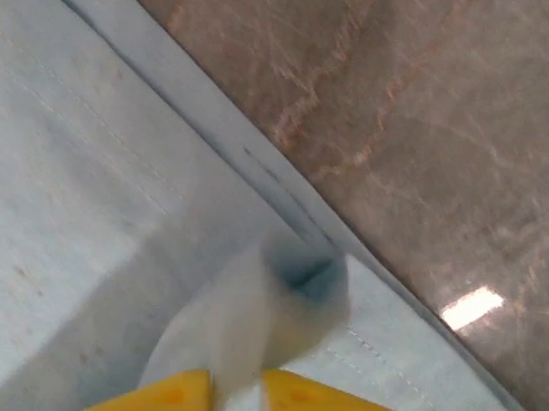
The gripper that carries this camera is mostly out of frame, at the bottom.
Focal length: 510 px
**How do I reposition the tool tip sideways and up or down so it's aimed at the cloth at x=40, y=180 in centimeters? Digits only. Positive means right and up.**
(-4.8, 2.3)

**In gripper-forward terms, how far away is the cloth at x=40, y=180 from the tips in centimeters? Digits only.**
4.5

